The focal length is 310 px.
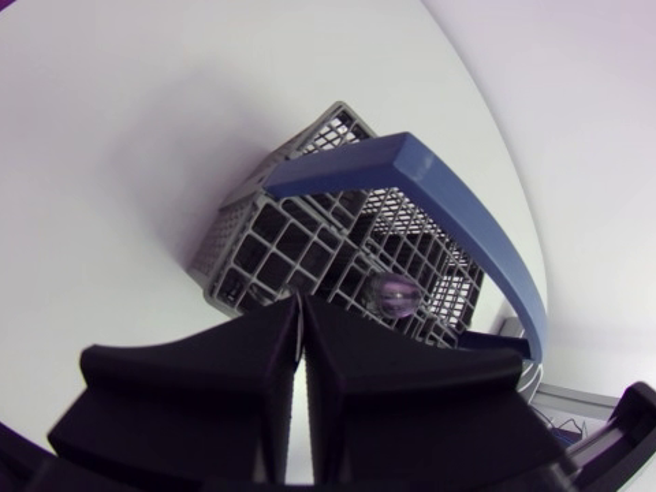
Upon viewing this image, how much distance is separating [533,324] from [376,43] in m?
0.404

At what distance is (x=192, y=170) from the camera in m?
0.246

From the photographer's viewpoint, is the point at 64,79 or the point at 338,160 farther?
the point at 64,79

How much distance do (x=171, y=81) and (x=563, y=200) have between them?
0.768m

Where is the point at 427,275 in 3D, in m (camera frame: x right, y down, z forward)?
(0.077, 0.023, 0.232)

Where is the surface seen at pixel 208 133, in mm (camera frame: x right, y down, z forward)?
(-108, -102, 252)

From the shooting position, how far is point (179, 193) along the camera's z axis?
9.49 inches

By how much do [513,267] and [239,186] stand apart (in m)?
0.208

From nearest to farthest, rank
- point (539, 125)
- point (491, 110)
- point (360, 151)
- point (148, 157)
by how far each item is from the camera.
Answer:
point (360, 151) → point (148, 157) → point (539, 125) → point (491, 110)

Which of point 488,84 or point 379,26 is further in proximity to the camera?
point 488,84

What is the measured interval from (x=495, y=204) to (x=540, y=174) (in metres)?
0.185

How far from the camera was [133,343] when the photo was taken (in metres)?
0.218

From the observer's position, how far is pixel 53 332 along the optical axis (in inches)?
7.00

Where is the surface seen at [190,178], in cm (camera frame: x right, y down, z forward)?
(-11.9, -5.8, 24.6)

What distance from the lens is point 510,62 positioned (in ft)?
1.427

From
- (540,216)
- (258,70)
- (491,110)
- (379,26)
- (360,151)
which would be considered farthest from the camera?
(540,216)

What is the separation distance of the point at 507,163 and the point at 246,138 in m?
0.554

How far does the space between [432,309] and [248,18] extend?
34.8 cm

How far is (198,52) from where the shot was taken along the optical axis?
0.241m

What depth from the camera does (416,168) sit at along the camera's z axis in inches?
3.70

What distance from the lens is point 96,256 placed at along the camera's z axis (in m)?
0.202

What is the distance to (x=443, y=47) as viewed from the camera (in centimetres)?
46.0

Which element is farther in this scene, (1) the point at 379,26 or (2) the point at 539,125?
(2) the point at 539,125
